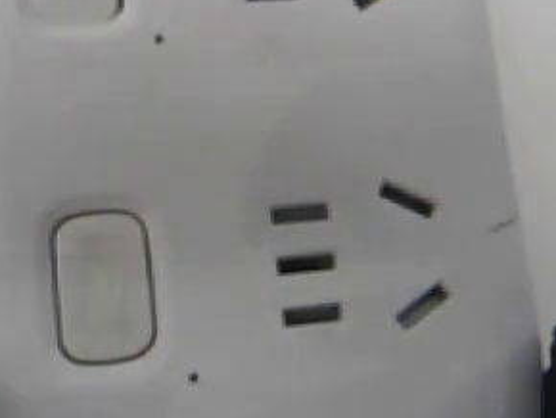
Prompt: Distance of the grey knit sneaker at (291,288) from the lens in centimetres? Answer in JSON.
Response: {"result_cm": null}

